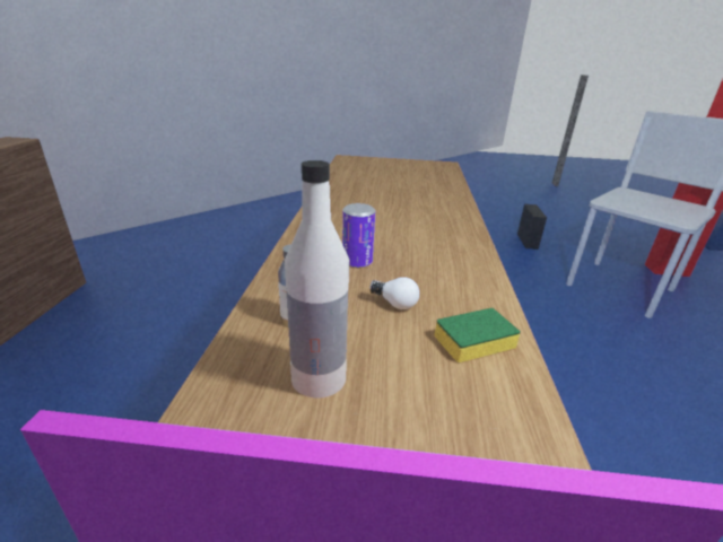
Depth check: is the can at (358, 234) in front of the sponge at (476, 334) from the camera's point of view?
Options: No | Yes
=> No
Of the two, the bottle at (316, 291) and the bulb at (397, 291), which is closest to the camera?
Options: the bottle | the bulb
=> the bottle
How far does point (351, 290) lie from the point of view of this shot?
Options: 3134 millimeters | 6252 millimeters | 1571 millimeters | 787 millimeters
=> 787 millimeters
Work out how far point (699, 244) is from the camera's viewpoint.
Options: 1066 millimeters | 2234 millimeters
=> 2234 millimeters
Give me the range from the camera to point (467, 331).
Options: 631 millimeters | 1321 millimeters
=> 631 millimeters
